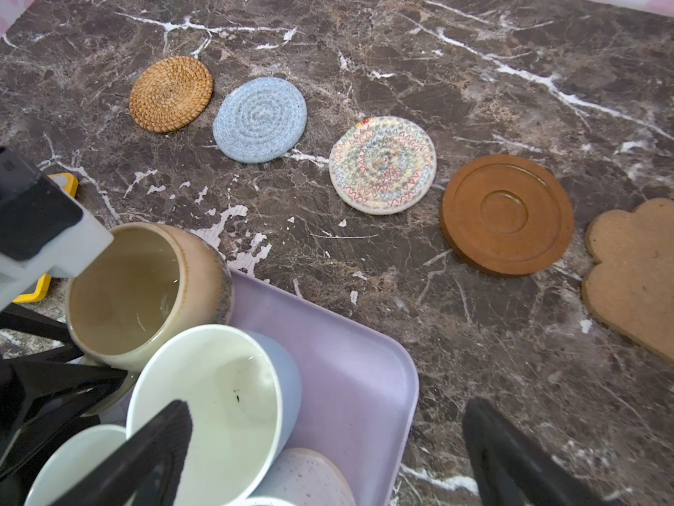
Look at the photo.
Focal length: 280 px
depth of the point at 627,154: 28.0 centimeters
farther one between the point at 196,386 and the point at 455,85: The point at 455,85
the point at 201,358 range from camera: 17.8 centimeters
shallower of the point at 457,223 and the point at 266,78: The point at 457,223
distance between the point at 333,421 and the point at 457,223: 19.1 centimeters
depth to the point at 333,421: 22.9 centimeters
